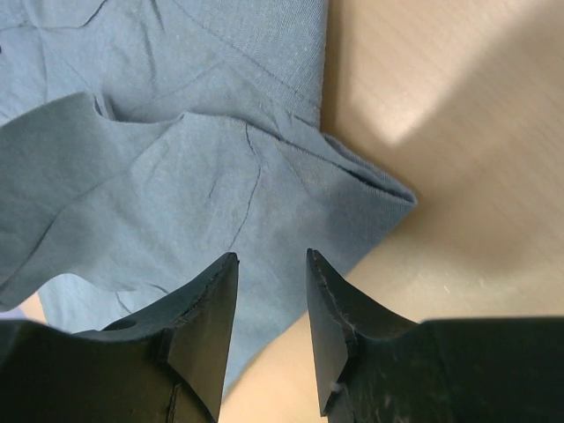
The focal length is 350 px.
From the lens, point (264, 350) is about 236 mm away.
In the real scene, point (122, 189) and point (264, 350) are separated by 139 mm, point to point.
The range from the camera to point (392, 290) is 155 mm.
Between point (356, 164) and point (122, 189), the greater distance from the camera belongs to point (122, 189).
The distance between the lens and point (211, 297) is 95 mm.
